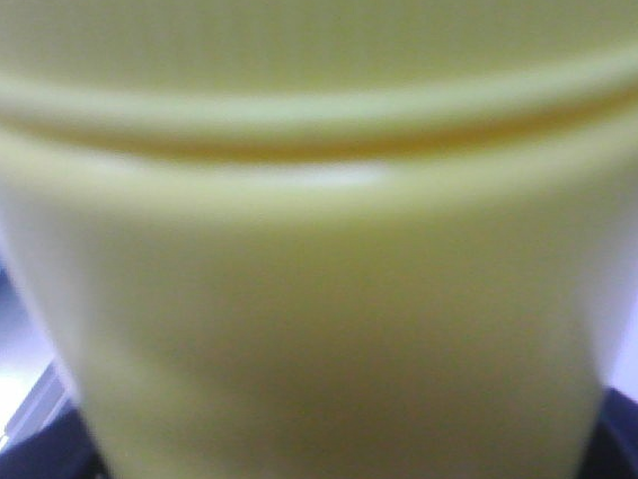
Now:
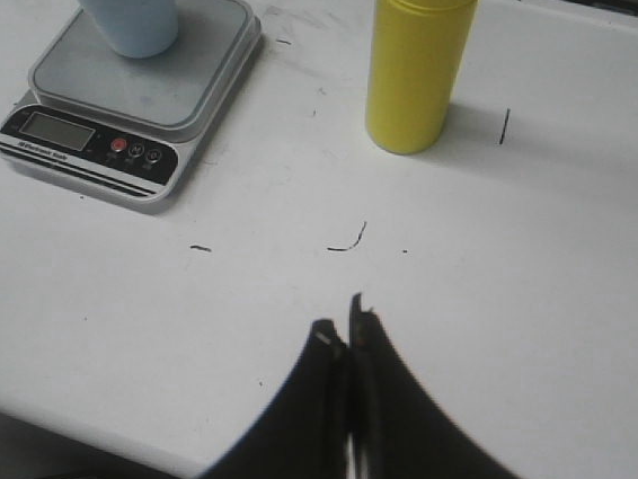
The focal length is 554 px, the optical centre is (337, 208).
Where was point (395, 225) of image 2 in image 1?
out of view
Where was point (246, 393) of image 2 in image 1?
out of view
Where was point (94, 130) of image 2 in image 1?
out of view
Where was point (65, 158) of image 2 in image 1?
out of view
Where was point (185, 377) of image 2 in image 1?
out of view
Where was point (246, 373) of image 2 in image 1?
out of view
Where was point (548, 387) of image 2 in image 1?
out of view
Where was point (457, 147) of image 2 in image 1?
out of view
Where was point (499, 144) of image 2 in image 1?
out of view
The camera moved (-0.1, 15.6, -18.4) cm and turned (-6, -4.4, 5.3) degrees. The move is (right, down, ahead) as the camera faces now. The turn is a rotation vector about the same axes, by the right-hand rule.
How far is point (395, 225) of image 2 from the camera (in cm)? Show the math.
In image 1: out of view, so can't triangulate
Depth ≈ 41.3 cm
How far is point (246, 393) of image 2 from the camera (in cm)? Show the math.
In image 1: out of view, so can't triangulate
Depth ≈ 35.2 cm
